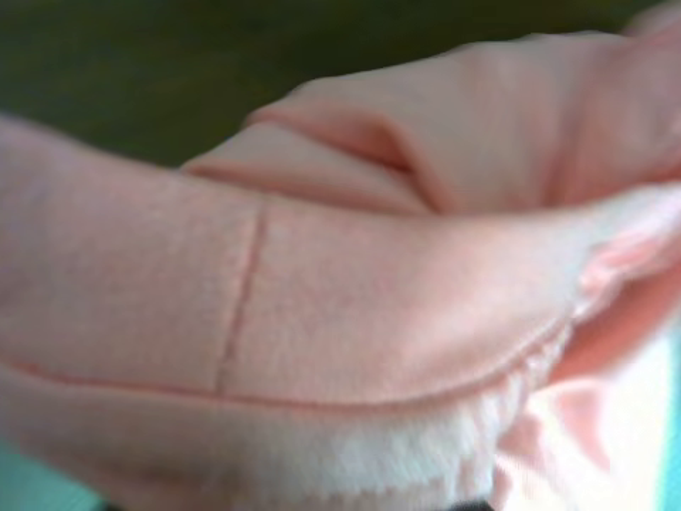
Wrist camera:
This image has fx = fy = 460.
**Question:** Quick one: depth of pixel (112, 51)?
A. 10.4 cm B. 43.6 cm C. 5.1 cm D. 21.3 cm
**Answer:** A. 10.4 cm

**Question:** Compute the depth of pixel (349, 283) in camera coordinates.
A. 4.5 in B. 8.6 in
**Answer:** A. 4.5 in

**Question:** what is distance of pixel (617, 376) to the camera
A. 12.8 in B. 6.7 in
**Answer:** B. 6.7 in

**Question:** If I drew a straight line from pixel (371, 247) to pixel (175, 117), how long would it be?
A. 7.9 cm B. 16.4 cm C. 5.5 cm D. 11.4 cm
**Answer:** C. 5.5 cm

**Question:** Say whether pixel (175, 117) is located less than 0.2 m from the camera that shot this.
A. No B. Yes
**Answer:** B. Yes

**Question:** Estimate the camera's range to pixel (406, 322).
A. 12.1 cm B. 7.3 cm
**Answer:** A. 12.1 cm

